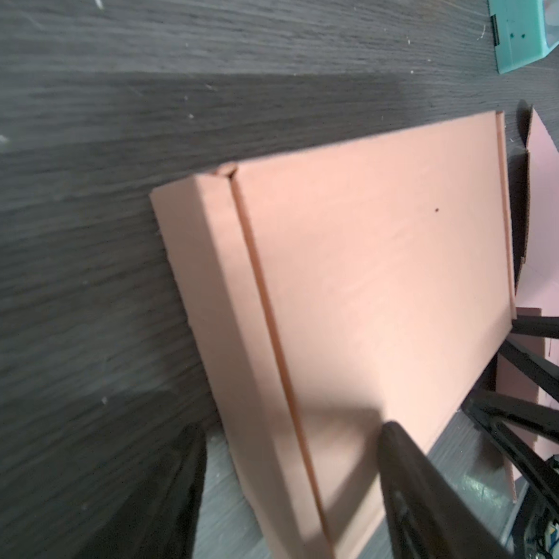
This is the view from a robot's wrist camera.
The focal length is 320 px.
Zoomed in at the top of this image and scrolling down, which of the teal clock or the peach box blank comes into view first?
1. the teal clock
2. the peach box blank
1. the teal clock
Within the frame, could more equal-width items be lined up side by side to the right of the teal clock than to its left?
1. no
2. yes
1. no
Suppose the robot picks up the teal clock, then the peach box blank. Which way does its hand move between the picks, left or right?
1. left
2. right
1. left
If this picture were rotated 90 degrees clockwise, which of the peach box blank or the teal clock would be further left?
1. the peach box blank
2. the teal clock
1. the peach box blank
